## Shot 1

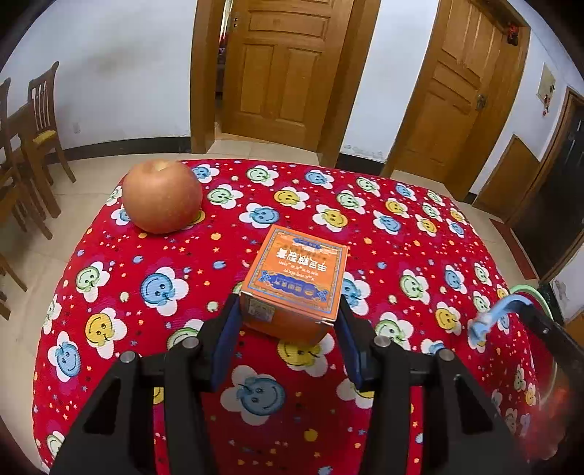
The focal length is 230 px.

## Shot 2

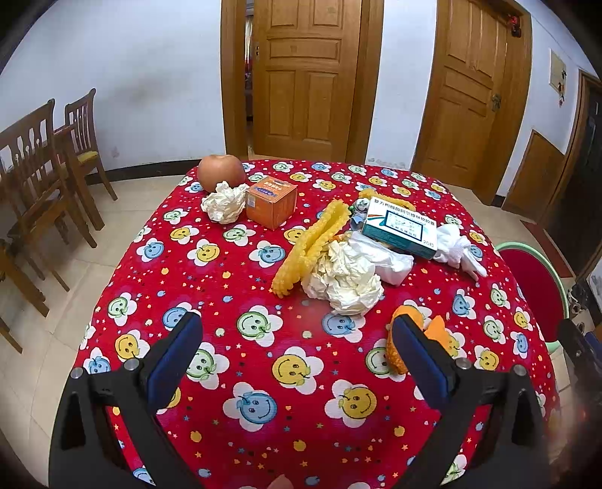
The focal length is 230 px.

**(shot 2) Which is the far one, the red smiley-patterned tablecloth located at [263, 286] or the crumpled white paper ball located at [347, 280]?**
The red smiley-patterned tablecloth

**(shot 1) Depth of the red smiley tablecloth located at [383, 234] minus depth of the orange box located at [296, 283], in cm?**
12.9 centimetres

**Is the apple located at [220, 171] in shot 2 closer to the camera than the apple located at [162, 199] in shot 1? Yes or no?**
No

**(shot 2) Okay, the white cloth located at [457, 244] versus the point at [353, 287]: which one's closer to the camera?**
The point at [353, 287]

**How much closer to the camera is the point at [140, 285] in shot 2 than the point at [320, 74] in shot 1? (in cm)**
93.7 centimetres

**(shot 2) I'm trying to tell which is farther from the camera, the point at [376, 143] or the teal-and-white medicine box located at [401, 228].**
The point at [376, 143]

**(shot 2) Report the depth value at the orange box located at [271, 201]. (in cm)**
25.1 centimetres

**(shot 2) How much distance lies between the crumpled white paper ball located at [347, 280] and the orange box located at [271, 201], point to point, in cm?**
12.5 centimetres

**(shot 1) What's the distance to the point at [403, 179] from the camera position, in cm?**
157.3 centimetres

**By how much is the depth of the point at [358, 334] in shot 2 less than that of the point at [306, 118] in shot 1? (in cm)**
121.1 centimetres

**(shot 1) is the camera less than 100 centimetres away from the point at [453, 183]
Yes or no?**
No

